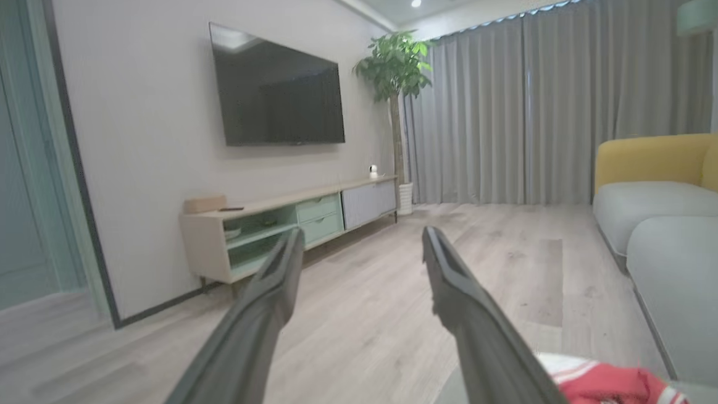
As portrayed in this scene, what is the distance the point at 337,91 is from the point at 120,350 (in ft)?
7.767

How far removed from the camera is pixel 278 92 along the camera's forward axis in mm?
2199

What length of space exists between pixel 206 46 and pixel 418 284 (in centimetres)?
191.8

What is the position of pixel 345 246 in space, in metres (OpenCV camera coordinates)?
(-0.111, 0.376, 2.551)

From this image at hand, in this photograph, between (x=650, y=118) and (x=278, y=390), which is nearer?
(x=278, y=390)

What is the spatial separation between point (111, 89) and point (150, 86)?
7.45 inches

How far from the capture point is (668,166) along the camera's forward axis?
207.9 centimetres

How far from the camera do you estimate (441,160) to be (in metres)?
3.974

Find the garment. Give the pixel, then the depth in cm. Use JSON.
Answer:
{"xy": [620, 394], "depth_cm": 31.6}

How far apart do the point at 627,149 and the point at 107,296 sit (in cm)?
353.4

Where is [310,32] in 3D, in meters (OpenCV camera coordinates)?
(-0.406, -1.444, 2.594)

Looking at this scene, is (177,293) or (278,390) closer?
(278,390)

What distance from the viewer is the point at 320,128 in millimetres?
2560

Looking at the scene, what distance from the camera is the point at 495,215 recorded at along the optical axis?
3064 millimetres

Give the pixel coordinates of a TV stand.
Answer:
(288, 223)

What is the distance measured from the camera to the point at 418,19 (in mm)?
3755

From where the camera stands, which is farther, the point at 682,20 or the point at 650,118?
the point at 650,118

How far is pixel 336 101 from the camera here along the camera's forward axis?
2.739 meters

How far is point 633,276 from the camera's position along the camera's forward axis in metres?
1.176
